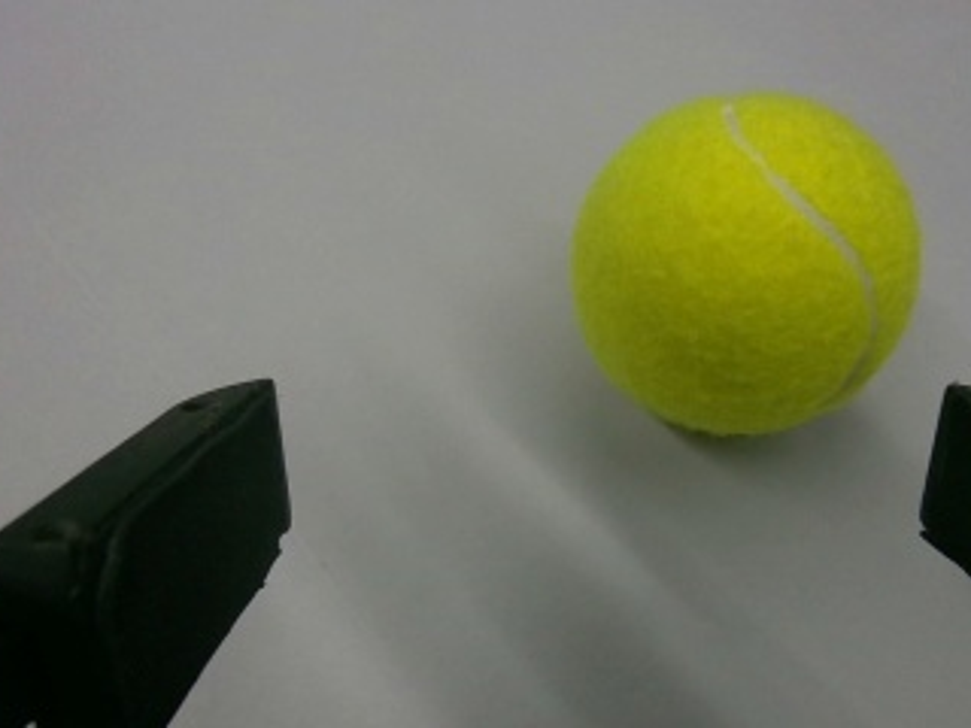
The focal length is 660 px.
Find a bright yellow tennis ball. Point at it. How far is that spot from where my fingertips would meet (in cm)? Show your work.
Where the fingertips would meet: at (600, 402), depth ≈ 11.2 cm
Bright yellow tennis ball: at (744, 262), depth ≈ 10.2 cm
Ahead = object depth − fingertip depth = 10.2 − 11.2 = -1.0 cm
Right of the fingertips ≈ 2.2 cm
Down from the fingertips ≈ -2.2 cm
Total distance = √(ahead² + right² + down²) = √((-1.0)² + 2.2² + (-2.2)²) = 3.3 cm
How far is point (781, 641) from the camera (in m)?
0.14
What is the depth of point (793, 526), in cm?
14.5
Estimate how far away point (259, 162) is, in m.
0.19
